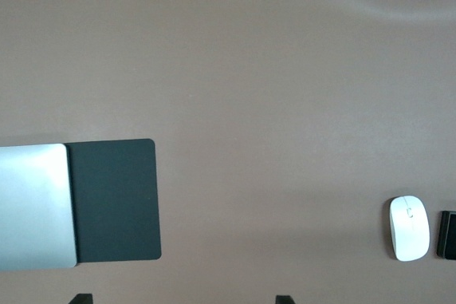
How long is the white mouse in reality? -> 0.107 m
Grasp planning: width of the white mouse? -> 0.061 m
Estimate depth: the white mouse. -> 0.511 m
